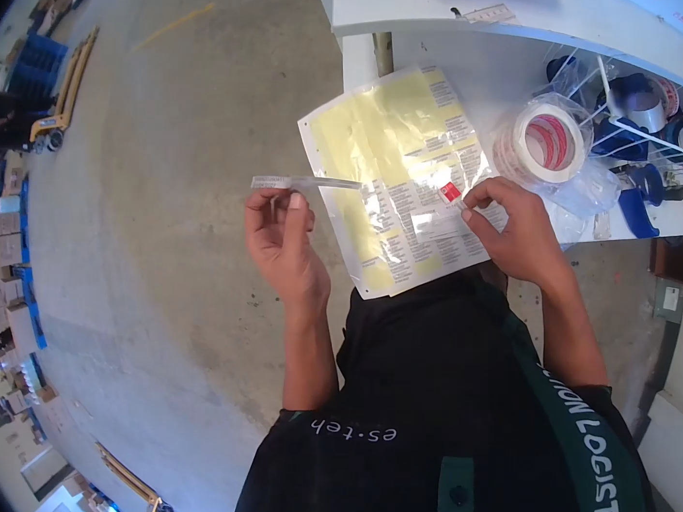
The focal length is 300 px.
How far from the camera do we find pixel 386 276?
1.487 ft

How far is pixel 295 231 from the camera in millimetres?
255

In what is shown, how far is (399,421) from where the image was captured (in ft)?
1.026

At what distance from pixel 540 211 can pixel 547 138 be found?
206 mm

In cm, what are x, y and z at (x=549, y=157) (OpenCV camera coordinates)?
(31.6, -15.7, 36.0)

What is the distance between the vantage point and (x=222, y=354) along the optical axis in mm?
1583

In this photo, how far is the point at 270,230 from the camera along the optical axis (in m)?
0.284

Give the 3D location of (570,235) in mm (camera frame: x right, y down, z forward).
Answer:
(366, -35, 375)

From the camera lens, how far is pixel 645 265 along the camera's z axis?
99.5 centimetres

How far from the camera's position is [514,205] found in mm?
243

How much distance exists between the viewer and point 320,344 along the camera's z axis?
338 mm

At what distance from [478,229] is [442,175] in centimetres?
16.0

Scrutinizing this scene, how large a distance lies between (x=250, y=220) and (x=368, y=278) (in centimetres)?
23.9

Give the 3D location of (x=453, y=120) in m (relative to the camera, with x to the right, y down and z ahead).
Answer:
(0.160, -0.204, 0.388)

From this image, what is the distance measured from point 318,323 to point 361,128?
29.3 centimetres

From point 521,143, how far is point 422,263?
226 mm

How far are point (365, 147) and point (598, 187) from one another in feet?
1.247

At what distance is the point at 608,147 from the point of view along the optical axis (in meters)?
0.296
